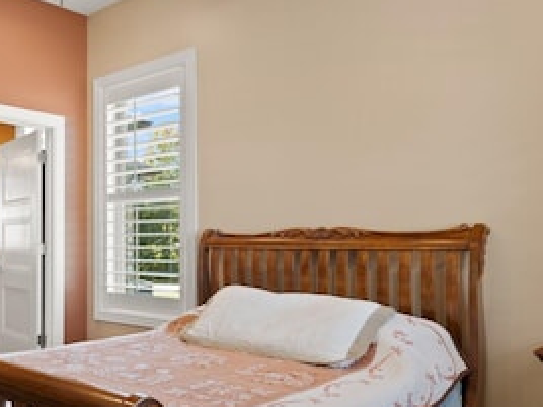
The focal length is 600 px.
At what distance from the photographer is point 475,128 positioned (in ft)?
10.4

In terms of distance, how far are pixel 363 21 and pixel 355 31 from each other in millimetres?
62

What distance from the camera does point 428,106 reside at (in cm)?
330

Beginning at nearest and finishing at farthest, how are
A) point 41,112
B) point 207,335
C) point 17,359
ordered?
1. point 17,359
2. point 207,335
3. point 41,112

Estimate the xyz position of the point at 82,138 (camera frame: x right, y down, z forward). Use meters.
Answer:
(-1.55, -0.54, 4.70)

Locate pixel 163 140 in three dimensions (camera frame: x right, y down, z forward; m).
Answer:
(-0.79, -0.45, 4.27)

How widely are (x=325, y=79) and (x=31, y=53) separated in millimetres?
2264

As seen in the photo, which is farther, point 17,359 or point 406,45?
point 406,45

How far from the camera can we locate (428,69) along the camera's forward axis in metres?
3.32

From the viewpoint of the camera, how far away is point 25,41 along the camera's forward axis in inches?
170

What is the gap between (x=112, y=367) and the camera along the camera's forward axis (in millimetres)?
2362

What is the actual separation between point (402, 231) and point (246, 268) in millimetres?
923

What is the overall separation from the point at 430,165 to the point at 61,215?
2.72 meters

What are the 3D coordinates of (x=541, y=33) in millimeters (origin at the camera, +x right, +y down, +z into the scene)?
(1128, -732, 3077)

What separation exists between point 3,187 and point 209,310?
2.95 m

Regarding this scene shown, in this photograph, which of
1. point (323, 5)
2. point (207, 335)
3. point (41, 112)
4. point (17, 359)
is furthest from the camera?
point (41, 112)

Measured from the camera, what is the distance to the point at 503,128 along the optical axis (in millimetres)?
3118

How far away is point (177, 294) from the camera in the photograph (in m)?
4.10

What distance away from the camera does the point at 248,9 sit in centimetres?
393

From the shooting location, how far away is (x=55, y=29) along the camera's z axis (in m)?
4.56

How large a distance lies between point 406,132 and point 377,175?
0.25 meters

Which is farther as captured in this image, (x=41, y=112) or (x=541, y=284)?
(x=41, y=112)

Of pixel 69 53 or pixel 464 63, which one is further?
pixel 69 53
